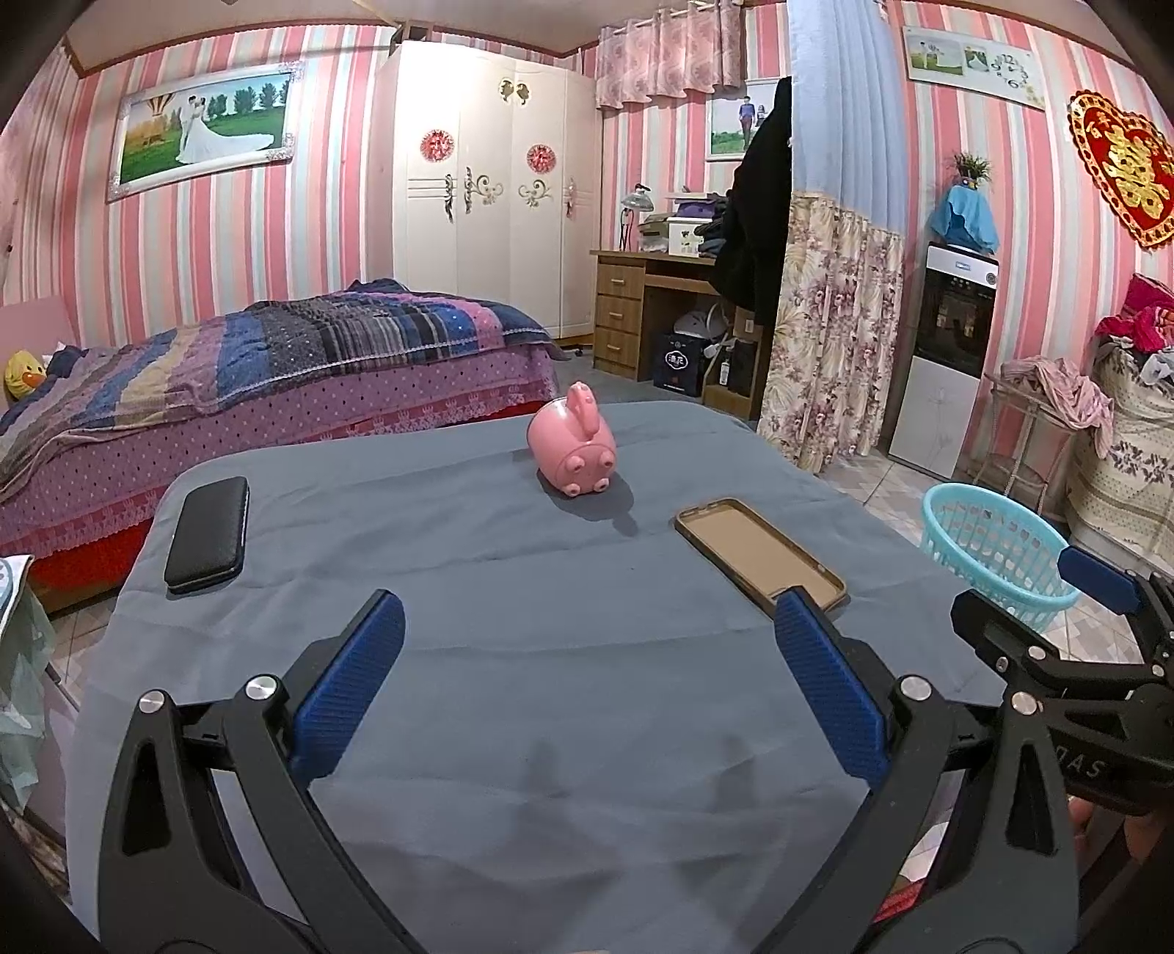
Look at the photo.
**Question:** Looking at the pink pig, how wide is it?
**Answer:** 7.1 cm

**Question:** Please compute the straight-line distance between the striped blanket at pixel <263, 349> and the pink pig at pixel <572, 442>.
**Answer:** 103.8 cm

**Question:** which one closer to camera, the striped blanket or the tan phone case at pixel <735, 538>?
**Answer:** the tan phone case

